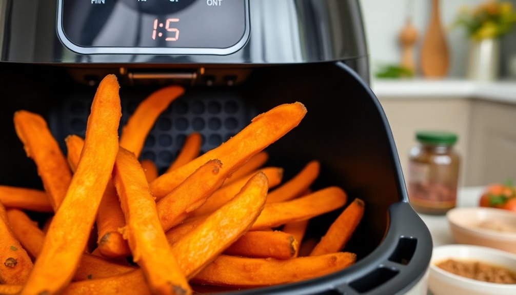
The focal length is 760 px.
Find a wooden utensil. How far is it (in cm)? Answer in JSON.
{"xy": [408, 44], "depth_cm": 216.7}
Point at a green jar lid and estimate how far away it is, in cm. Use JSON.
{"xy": [436, 137], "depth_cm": 107.0}
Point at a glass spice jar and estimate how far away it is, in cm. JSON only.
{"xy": [433, 172], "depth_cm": 109.8}
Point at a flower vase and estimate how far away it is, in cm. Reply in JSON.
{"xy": [483, 60], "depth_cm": 203.4}
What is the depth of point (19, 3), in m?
0.708
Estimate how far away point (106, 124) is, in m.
0.658
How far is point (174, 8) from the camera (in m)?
0.713
